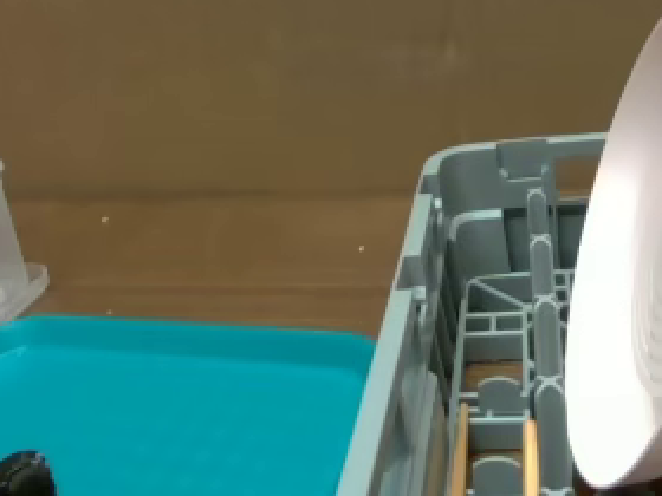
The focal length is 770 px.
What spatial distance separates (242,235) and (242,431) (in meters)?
0.256

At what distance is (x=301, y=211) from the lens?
66.2 centimetres

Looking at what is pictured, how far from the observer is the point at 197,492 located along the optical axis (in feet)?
1.242

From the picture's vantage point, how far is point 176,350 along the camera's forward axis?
1.612 feet

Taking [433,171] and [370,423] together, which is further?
[433,171]

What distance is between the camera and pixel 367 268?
55.4 cm

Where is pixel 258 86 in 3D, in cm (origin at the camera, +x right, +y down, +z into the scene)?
(-5.9, -13.8, 65.7)

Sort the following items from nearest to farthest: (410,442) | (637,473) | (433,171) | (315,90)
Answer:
(637,473), (410,442), (433,171), (315,90)

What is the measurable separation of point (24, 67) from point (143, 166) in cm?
13.9

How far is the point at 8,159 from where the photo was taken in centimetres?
79.8

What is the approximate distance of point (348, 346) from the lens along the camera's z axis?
0.442 metres

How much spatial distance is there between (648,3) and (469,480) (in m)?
0.363

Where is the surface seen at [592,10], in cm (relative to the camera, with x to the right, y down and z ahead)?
(18.9, -17.2, 53.1)

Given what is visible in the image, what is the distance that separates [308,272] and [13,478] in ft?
1.546

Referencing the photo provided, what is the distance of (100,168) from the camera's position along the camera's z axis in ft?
2.499

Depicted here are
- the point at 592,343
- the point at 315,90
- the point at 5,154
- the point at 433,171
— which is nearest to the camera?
the point at 592,343

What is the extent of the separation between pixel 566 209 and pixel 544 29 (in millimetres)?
174

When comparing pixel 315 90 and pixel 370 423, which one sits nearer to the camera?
pixel 370 423

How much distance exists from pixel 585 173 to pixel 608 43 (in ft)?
0.498

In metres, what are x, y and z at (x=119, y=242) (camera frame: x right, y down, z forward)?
(-0.176, -0.006, 0.675)

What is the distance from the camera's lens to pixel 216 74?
666 millimetres

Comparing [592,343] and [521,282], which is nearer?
[592,343]

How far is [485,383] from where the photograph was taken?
36.2cm
